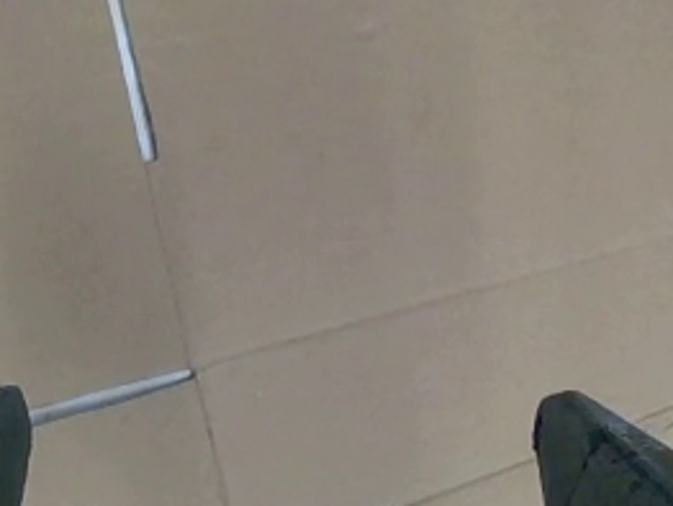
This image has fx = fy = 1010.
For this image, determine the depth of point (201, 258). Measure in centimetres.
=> It's about 29.1 centimetres away.
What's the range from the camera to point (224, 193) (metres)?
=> The camera is 0.296 metres from point (224, 193).
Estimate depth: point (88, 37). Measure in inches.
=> 11.0 inches.
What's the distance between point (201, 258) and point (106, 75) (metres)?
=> approx 0.058 metres
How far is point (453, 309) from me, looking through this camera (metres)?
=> About 0.330 metres from the camera.
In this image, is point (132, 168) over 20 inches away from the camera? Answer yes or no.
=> No
